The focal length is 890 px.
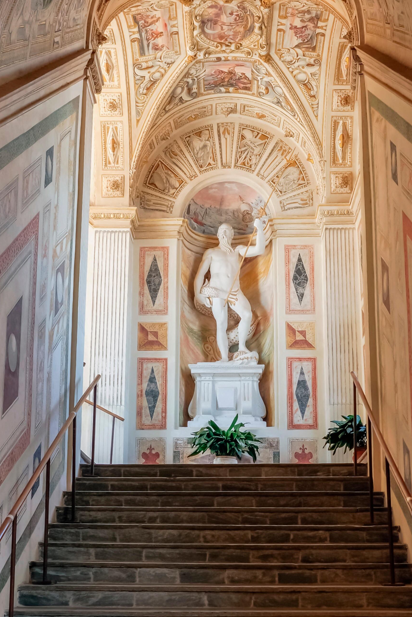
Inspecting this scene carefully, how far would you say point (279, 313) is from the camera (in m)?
14.8

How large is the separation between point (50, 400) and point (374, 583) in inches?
136

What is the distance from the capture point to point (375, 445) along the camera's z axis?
29.4 ft

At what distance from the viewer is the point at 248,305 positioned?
1509 centimetres

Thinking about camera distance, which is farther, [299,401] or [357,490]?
[299,401]

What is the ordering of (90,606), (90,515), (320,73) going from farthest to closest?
1. (320,73)
2. (90,515)
3. (90,606)

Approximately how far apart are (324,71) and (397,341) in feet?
24.6

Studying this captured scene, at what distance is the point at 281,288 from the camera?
14982mm

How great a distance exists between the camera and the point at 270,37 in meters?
13.7

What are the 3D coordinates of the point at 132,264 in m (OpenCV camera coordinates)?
(-1.23, -0.72, 14.87)

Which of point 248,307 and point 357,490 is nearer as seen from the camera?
point 357,490

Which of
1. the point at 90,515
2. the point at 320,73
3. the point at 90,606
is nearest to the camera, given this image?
the point at 90,606

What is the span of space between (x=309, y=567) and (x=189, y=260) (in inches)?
373

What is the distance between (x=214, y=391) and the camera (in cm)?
1448

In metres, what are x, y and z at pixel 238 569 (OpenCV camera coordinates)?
(0.25, 2.03, 6.76)

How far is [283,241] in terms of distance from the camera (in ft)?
49.9

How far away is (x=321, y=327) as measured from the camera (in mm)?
14603

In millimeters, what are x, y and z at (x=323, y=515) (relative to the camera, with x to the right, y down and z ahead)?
(1036, 1823, 7706)

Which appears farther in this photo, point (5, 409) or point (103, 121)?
point (103, 121)

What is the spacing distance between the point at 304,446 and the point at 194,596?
771cm

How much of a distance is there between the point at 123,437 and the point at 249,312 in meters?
3.10

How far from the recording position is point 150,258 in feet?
49.6

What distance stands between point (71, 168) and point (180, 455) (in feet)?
20.0
